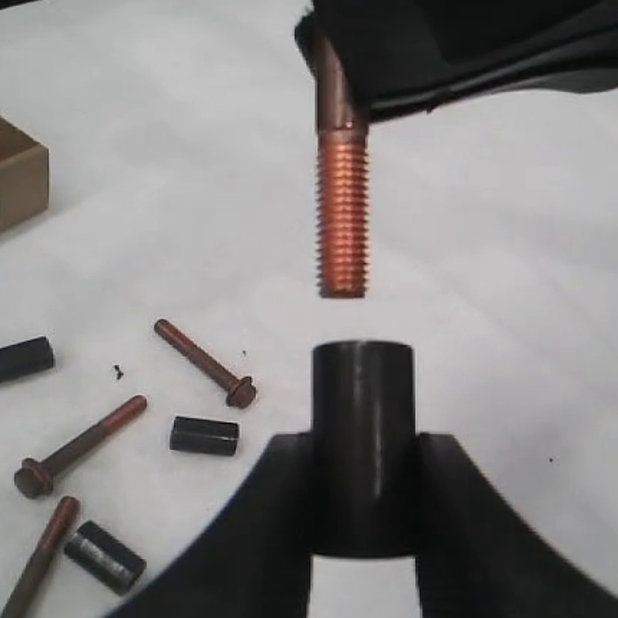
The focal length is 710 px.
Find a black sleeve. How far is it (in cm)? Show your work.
Position in the image: (365, 446)
Endpoints: (362, 341), (362, 558)
Size in pixels = 558 − 341 = 217 px
Actual size ≈ 3.4 cm
Distance = focal length × actual size / size in pixels = 710 × 3.4 / 217 = 11.1 cm
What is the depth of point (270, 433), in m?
0.397
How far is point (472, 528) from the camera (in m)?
0.085
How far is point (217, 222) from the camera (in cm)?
48.4
